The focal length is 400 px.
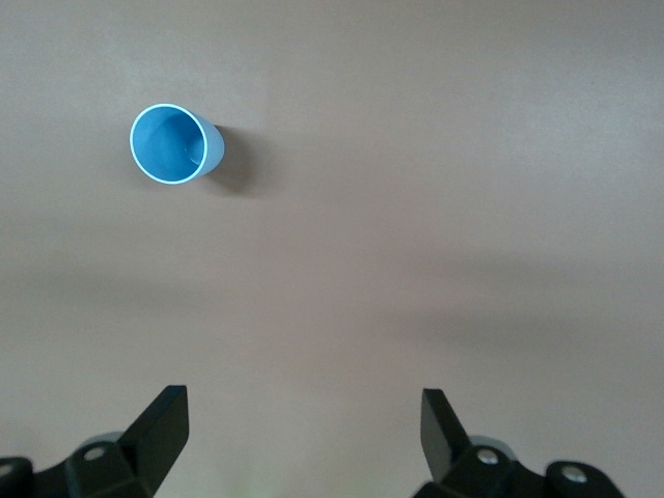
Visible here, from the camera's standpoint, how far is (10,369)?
1.889ft

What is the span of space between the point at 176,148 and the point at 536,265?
0.476 meters

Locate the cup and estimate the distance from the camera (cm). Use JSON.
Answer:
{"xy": [177, 143], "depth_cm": 48.3}

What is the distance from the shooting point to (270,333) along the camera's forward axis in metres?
0.551

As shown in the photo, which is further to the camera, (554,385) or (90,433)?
(90,433)

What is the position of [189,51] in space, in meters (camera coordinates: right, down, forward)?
(-0.174, -0.238, 0.476)

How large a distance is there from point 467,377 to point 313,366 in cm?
21.4

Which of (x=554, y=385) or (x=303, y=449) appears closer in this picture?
(x=554, y=385)

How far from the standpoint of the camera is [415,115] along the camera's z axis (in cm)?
48.4

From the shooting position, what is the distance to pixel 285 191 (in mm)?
509

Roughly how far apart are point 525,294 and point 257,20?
0.477 m

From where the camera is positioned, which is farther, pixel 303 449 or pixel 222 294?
pixel 303 449

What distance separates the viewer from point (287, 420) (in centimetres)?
58.0

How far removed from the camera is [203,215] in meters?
0.519

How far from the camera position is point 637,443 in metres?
0.570

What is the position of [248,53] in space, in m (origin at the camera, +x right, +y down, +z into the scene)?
(-0.102, -0.235, 0.475)

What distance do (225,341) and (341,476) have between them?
0.271 m

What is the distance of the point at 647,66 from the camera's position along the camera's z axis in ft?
1.523
